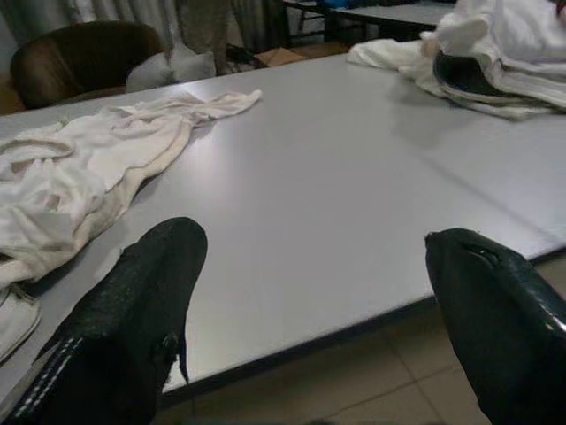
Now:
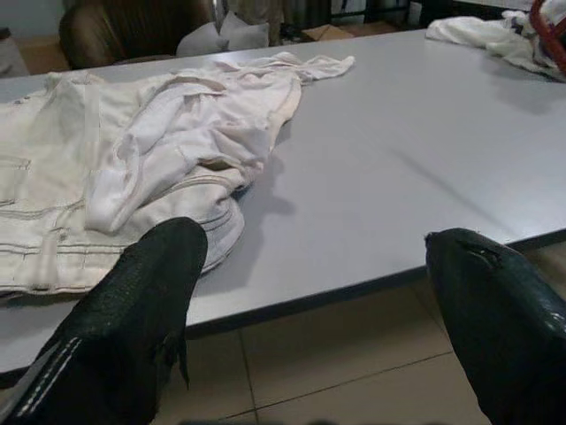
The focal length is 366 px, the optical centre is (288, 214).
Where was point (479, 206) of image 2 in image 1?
[314, 278]
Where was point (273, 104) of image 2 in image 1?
[147, 156]
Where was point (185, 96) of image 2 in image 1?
[14, 164]
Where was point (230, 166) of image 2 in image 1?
[13, 256]
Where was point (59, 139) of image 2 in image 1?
out of view
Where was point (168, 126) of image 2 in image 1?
out of view
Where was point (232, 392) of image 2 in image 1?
out of view
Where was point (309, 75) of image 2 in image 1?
[205, 116]
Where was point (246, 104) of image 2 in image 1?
[102, 161]
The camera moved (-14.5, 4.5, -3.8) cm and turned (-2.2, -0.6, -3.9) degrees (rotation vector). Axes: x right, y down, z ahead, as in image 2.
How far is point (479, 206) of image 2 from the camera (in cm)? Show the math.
Match in image 1: (314, 278)
Lens distortion: small
With the camera's turn undone = (314, 278) rotated by (2.2, 0.6, 3.9) degrees = (314, 265)
Shift in x = 314 - 479 = -165 px
Pixels from centre = 314 - 288 = 26 px
Depth = (focal length * move right - pixels from centre * move ahead) / shift = (366 * (-14.5) - 26 * (-3.8)) / (-165) = (-5307 - (-98.8)) / (-165) = -5208.2 / (-165) = 31.6 cm
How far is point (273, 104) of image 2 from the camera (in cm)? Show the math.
Match in image 1: (147, 156)
Lens distortion: small
With the camera's turn undone = (147, 156) rotated by (2.2, 0.6, 3.9) degrees = (155, 132)
Shift in x = 155 - 273 = -118 px
Pixels from centre = 155 - 288 = -133 px
Depth = (focal length * move right - pixels from centre * move ahead) / shift = (366 * (-14.5) - (-133) * (-3.8)) / (-118) = (-5307 - 505.4) / (-118) = -5812.4 / (-118) = 49.3 cm
